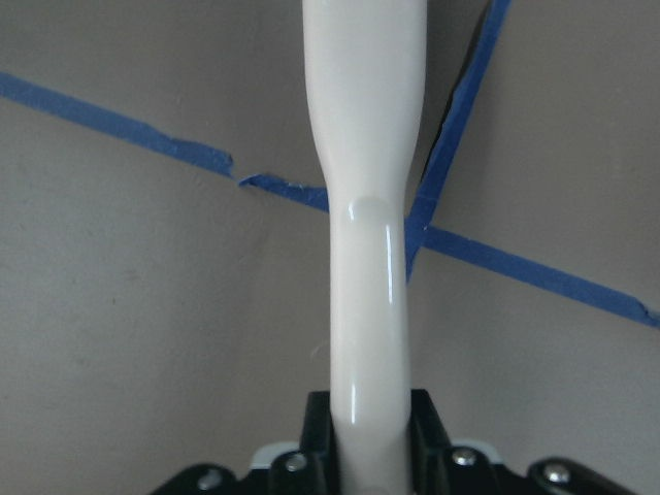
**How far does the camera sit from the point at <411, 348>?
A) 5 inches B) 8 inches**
B

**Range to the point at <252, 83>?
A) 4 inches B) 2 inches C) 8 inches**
C

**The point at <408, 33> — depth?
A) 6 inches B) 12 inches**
A

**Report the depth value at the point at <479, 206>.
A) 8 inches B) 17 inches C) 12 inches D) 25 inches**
A

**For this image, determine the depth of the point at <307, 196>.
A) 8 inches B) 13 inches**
A

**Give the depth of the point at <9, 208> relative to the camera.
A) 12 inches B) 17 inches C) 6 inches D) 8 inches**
D

